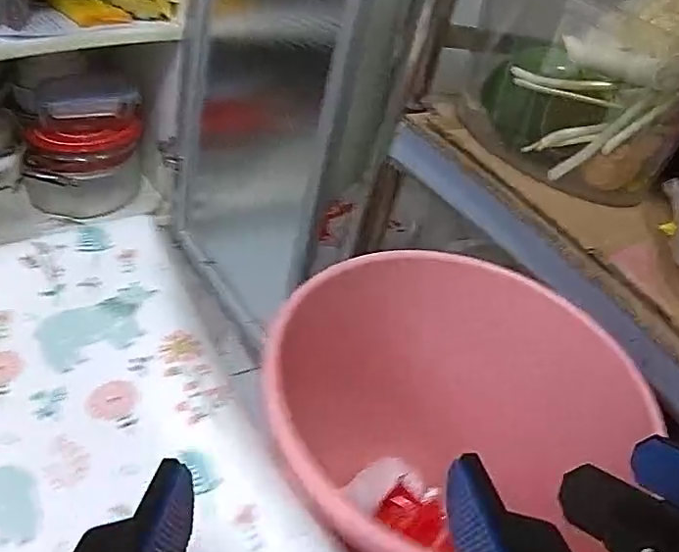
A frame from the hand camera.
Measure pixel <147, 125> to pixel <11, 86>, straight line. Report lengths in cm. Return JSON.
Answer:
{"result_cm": 33.4}
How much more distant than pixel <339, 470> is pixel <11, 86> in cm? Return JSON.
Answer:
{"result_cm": 59.8}
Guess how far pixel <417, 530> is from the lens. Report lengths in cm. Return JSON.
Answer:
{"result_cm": 39.6}
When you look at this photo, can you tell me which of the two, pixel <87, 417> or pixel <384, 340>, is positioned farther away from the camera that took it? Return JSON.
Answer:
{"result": "pixel <384, 340>"}
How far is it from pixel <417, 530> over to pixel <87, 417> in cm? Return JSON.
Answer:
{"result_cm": 25.3}
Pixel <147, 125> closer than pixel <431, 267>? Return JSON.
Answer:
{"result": false}
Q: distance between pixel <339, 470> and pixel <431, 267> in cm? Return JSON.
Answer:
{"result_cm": 18.4}
